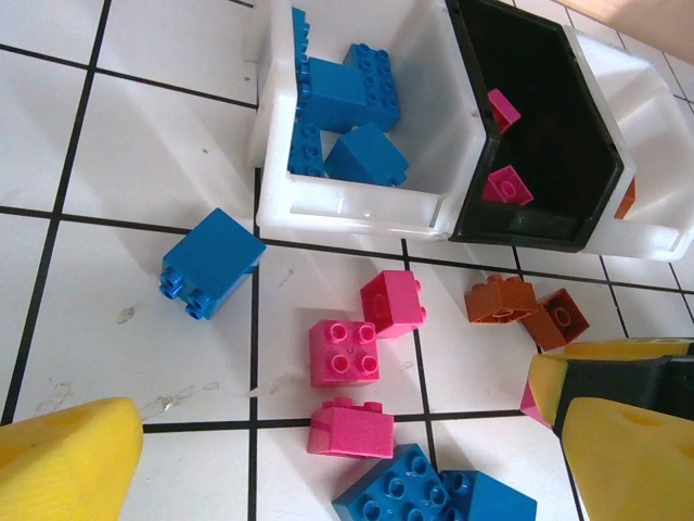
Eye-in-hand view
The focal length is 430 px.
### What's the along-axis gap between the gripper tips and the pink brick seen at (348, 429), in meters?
0.071 meters

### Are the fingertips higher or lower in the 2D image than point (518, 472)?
higher

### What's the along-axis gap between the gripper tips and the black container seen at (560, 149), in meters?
0.263 meters

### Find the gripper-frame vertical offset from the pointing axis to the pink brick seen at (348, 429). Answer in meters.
down by 0.081 meters

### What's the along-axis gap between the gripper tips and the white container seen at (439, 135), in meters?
0.205 meters

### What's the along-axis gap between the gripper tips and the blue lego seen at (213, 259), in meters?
0.111 meters

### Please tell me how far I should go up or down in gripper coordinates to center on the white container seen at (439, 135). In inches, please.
up by 1.0 inches

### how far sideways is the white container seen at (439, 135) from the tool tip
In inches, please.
right by 2.2 inches

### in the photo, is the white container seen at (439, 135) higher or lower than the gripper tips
higher

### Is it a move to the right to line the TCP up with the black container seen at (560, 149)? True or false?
true

